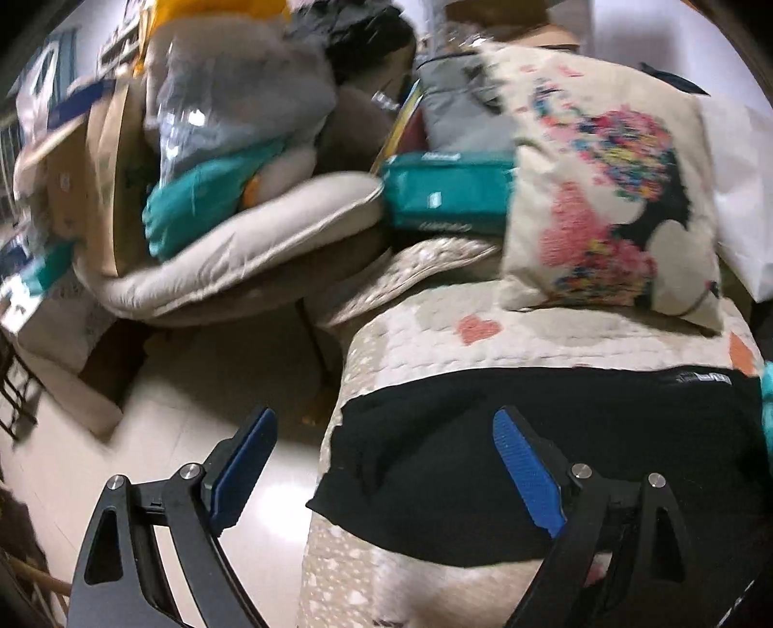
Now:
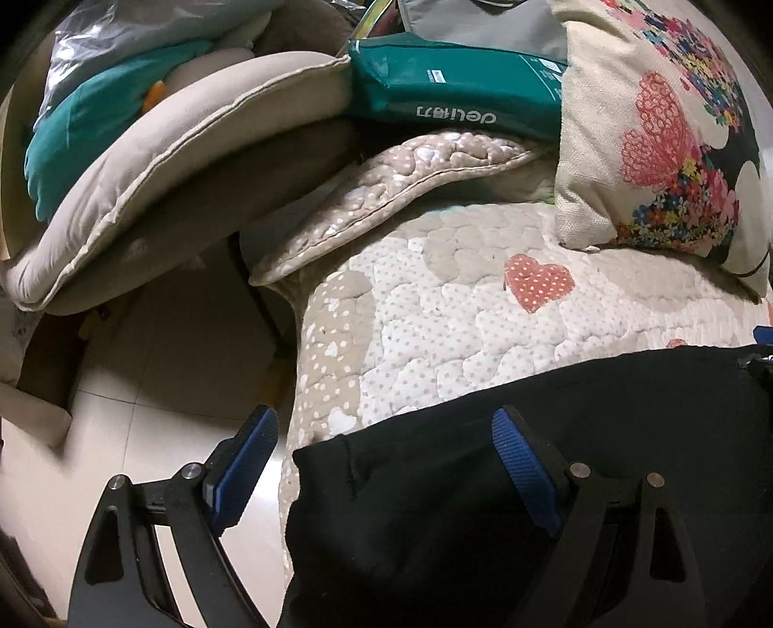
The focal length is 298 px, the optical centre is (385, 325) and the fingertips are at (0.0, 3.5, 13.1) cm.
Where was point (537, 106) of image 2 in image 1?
[498, 216]
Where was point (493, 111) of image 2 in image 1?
[470, 222]
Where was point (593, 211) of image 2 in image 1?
[524, 286]
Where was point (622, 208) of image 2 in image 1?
[546, 281]
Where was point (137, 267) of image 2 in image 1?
[252, 306]
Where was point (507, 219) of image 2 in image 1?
[470, 293]
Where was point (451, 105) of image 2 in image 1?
[443, 220]
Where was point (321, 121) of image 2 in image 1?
[364, 231]
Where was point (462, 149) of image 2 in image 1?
[447, 250]
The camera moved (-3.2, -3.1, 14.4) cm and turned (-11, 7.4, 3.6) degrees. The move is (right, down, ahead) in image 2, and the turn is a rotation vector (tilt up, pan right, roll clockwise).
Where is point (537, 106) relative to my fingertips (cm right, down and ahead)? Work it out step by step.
Match in image 1: (498, 216)
Lens distortion: too large to triangulate
Depth by eye ≈ 15.7 cm
Right of the camera ≈ 11.5 cm
Down from the camera ≈ -16.6 cm
Offset = (right, down, depth) − fingertips = (11.5, -16.6, 15.7) − (0.0, 3.5, 13.1) = (11.5, -20.1, 2.6) cm
Between the fingers? no
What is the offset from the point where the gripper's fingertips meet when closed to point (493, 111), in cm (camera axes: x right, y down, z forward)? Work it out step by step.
Match in image 1: (470, 222)
Lens distortion: too large to triangulate
Depth by eye ≈ 16.7 cm
Right of the camera ≈ 8.0 cm
Down from the camera ≈ -15.8 cm
Offset = (right, down, depth) − fingertips = (8.0, -15.8, 16.7) − (0.0, 3.5, 13.1) = (8.0, -19.3, 3.6) cm
Between the fingers? no
